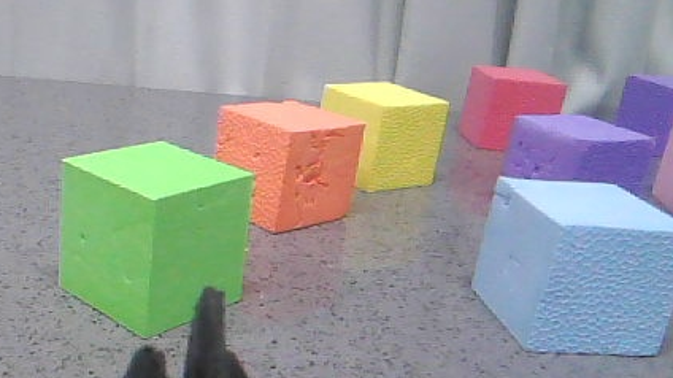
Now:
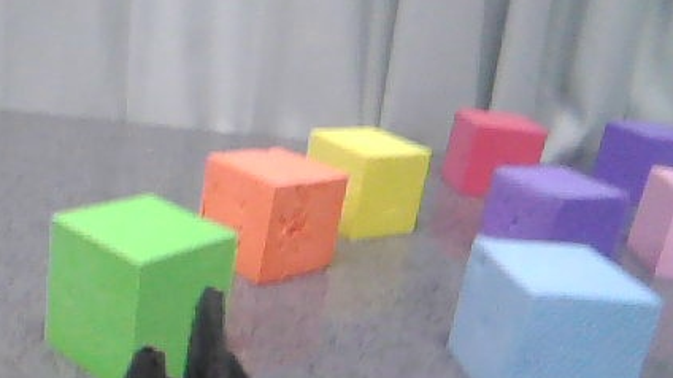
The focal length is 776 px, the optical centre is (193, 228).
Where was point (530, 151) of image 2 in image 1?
[551, 101]
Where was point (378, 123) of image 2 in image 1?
[393, 79]
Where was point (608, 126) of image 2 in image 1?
[629, 79]
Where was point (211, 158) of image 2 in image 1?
[224, 108]
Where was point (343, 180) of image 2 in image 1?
[360, 127]
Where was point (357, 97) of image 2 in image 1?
[370, 58]
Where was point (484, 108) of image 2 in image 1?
[501, 65]
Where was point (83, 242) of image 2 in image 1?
[96, 177]
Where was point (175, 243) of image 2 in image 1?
[191, 177]
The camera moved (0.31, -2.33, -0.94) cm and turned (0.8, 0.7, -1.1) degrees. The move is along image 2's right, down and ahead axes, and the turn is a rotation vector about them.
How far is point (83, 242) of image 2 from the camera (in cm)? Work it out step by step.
Match in image 1: (96, 177)
Lens distortion: small
Without the rotation = (96, 177) rotated by (-0.8, -0.7, 1.1) degrees = (87, 186)
Shift in y = 186 - 242 = -56 px
Pixels from centre = 186 - 228 = -42 px
Depth = (focal length * move down - pixels from centre * move ahead) / shift = (776 * (-2.33) - (-42) * (-0.94)) / (-56) = (-1808.08 - 39.48) / (-56) = -1847.56 / (-56) = 33.0 cm
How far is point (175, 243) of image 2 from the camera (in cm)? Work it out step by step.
Match in image 1: (191, 177)
Lens distortion: small
Without the rotation = (191, 177) rotated by (-0.8, -0.7, 1.1) degrees = (182, 188)
Shift in y = 188 - 243 = -55 px
Pixels from centre = 188 - 228 = -40 px
Depth = (focal length * move down - pixels from centre * move ahead) / shift = (776 * (-2.33) - (-40) * (-0.94)) / (-55) = (-1808.08 - 37.6) / (-55) = -1845.68 / (-55) = 33.6 cm
